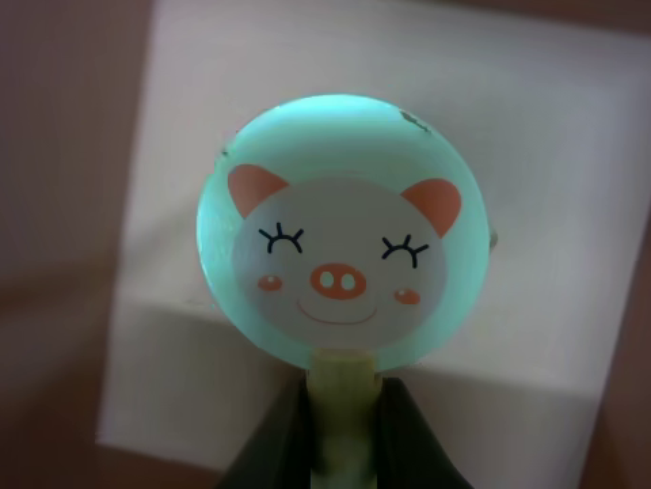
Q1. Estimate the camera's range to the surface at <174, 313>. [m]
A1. 0.171

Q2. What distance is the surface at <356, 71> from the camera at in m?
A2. 0.154

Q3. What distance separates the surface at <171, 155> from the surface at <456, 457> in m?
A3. 0.155

